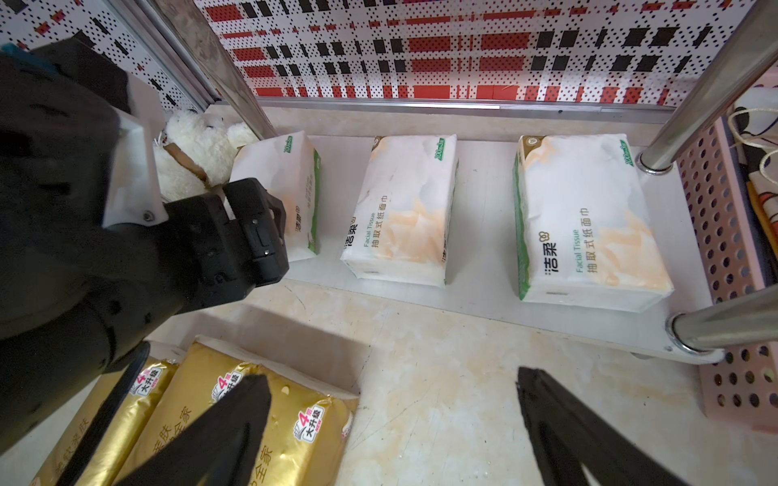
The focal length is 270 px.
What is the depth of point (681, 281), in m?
0.227
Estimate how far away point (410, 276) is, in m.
0.249
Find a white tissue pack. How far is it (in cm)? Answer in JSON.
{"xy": [590, 258], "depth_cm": 19.3}
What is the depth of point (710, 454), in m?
0.226
